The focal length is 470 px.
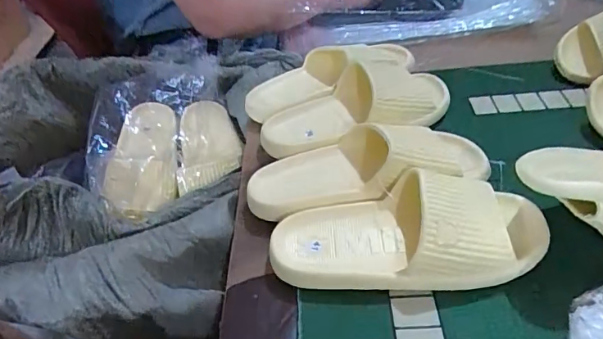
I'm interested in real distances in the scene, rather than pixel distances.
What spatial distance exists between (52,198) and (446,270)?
1.449 ft

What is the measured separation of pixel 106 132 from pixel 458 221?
1.804 feet

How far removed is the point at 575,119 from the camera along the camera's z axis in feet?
2.029

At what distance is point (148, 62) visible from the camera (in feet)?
2.558

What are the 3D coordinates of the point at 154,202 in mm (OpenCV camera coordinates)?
(-197, 44, 627)

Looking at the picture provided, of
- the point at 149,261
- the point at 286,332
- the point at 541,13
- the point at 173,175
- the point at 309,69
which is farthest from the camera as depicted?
the point at 541,13

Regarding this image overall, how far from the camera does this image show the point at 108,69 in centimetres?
78.2

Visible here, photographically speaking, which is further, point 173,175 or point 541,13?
point 541,13

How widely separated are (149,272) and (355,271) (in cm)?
23.8

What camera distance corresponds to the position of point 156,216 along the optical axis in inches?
23.21

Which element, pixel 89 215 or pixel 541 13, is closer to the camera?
pixel 89 215

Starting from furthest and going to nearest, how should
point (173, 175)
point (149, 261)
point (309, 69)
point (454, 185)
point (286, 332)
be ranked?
point (309, 69)
point (173, 175)
point (149, 261)
point (454, 185)
point (286, 332)

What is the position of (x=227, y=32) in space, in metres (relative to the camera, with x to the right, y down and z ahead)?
(-0.146, -0.270, 0.920)

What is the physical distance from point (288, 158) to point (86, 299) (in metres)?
0.264

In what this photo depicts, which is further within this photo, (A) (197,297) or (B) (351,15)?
(B) (351,15)

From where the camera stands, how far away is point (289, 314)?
0.428 meters

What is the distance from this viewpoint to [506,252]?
41.9 centimetres

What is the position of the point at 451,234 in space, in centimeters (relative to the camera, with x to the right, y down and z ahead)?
(13.2, 5.8, 41.5)

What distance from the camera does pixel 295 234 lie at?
465mm

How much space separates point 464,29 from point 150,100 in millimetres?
553

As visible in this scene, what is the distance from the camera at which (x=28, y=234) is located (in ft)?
1.808

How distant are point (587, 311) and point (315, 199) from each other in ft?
0.844

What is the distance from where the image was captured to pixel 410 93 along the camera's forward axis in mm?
692
